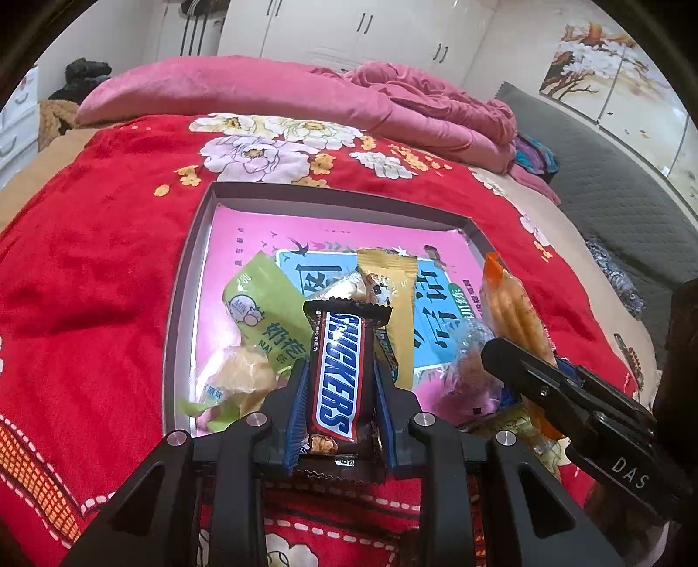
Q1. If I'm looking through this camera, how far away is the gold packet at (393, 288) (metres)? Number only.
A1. 0.148

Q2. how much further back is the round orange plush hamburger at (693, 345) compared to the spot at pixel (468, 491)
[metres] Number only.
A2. not found

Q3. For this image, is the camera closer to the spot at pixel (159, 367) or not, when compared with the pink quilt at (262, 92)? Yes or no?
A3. yes

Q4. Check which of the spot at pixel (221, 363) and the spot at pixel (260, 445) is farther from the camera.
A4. spot at pixel (221, 363)

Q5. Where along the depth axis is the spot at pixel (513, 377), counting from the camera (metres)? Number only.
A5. 0.107

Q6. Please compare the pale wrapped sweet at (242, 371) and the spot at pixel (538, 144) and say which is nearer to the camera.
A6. pale wrapped sweet at (242, 371)

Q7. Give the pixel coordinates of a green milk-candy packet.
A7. (266, 314)

